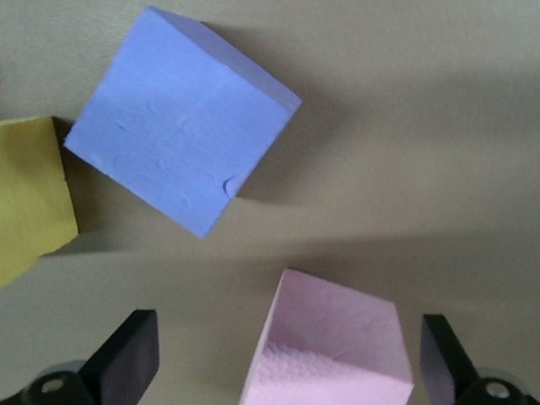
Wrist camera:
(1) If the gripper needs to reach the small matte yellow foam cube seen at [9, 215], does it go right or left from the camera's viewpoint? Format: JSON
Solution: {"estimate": "left"}
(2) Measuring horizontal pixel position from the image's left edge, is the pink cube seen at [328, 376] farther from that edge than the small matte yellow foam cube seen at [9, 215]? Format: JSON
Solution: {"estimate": "yes"}
